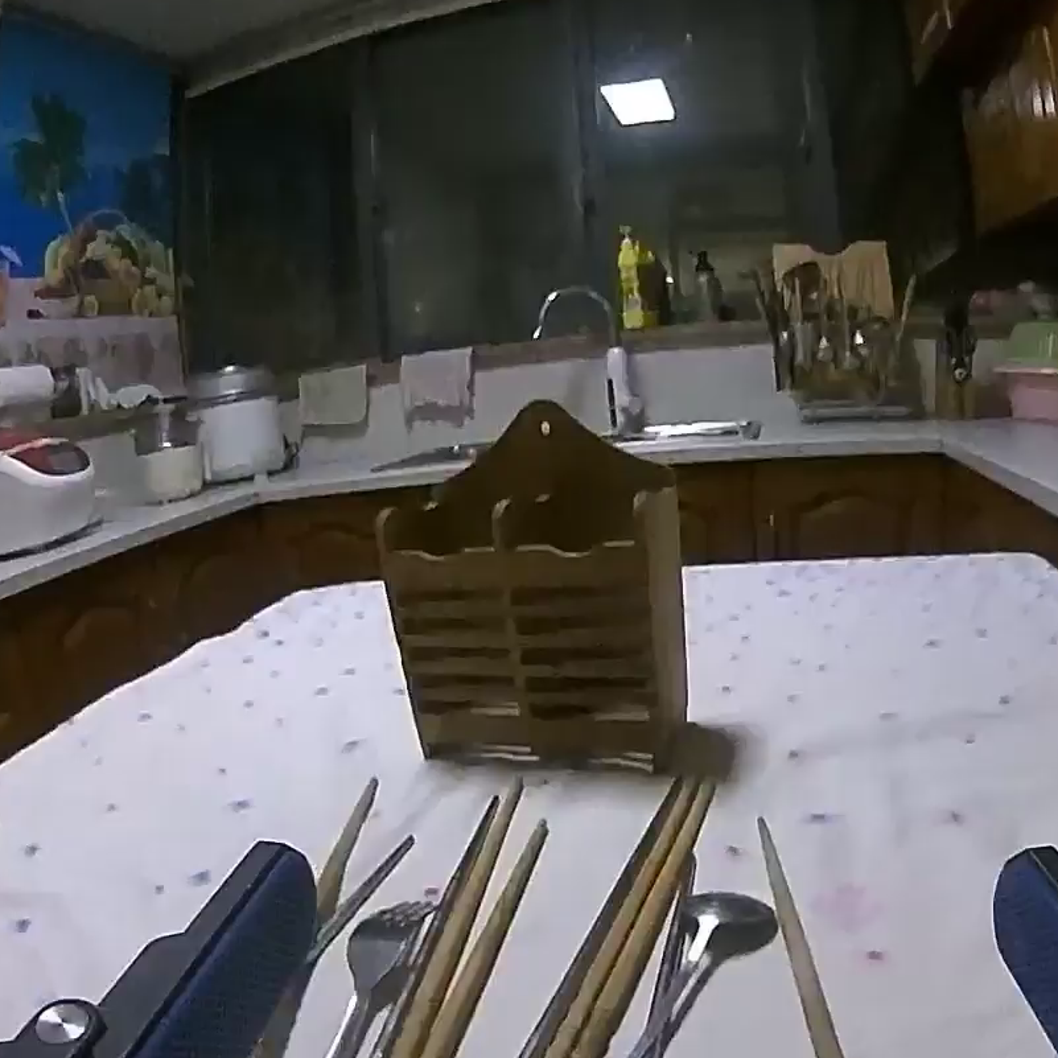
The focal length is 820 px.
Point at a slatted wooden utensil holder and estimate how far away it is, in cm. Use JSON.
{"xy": [535, 592], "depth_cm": 39.5}
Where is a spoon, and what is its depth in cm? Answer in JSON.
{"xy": [725, 926], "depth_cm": 27.9}
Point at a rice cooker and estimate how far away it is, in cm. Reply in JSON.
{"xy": [21, 490], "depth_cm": 105.1}
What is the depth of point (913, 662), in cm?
50.5
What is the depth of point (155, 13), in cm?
157.1
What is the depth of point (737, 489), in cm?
148.6
